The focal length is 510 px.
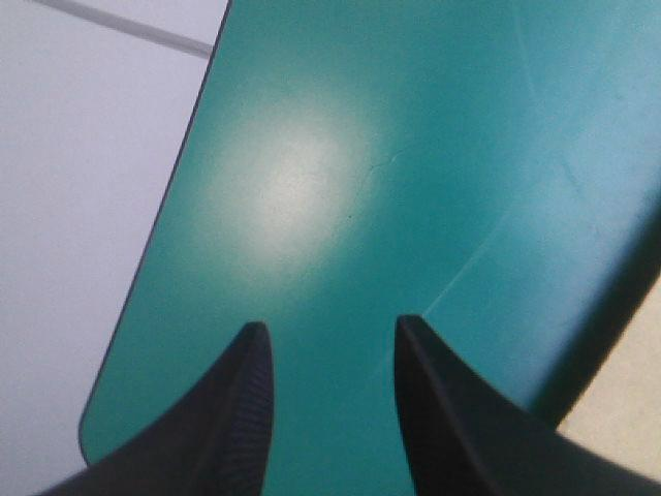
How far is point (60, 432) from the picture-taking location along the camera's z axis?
1.077 ft

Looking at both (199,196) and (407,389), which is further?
(199,196)

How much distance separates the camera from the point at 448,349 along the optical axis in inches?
3.89

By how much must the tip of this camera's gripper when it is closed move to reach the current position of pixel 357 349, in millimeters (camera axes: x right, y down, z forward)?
(16, 38, 160)

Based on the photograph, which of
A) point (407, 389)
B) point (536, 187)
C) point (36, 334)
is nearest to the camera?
point (407, 389)

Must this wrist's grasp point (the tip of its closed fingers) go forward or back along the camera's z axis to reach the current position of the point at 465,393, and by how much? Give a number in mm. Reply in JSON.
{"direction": "back", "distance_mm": 37}

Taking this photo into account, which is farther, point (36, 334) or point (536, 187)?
point (36, 334)

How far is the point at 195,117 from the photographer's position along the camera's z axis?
299 millimetres

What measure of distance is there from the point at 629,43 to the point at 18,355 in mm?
385

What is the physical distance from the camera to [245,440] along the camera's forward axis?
0.088 metres

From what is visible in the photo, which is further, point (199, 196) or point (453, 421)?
point (199, 196)

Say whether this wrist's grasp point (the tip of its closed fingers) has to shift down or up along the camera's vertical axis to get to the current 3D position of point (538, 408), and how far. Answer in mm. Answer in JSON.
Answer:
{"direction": "down", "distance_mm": 60}

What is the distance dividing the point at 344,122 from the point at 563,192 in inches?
4.52

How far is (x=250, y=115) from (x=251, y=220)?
0.197 feet

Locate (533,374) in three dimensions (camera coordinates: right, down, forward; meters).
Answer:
(0.102, 0.075, 0.254)

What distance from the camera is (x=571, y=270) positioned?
246 millimetres

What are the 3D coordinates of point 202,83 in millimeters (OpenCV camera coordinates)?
(-71, -80, 293)

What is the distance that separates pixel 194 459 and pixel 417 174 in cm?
21.6

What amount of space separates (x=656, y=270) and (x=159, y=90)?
268mm

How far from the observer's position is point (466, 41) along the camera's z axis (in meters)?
0.255

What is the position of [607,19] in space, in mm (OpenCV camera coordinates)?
(129, -94, 237)

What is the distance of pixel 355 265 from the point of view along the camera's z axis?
277mm

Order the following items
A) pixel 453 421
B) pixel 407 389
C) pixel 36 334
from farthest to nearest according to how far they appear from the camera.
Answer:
pixel 36 334 → pixel 407 389 → pixel 453 421

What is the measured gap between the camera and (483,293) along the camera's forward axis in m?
0.259

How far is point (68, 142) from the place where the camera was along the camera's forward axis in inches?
11.99

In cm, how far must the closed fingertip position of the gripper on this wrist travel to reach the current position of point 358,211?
16.1
